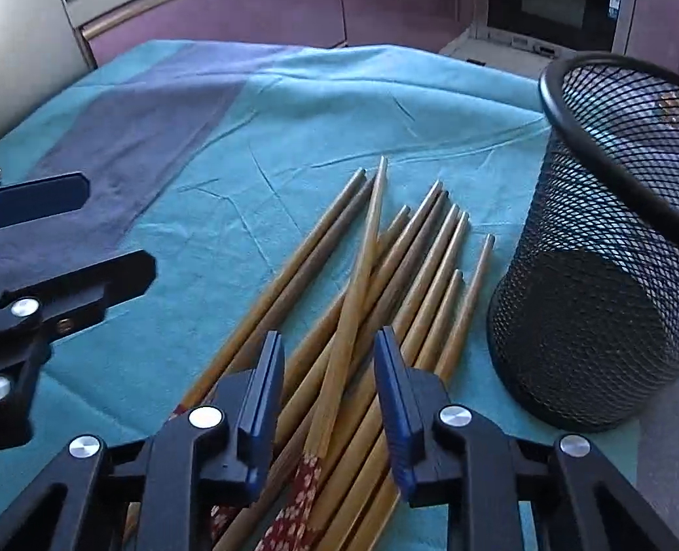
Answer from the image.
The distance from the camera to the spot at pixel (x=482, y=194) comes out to 19 cm.
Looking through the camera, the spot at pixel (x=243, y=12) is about 67 cm away.
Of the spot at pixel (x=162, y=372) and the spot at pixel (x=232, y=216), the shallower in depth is the spot at pixel (x=162, y=372).
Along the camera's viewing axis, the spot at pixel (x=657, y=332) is 8 cm out.
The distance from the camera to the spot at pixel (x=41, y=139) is 29 cm.
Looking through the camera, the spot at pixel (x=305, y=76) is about 27 cm away.
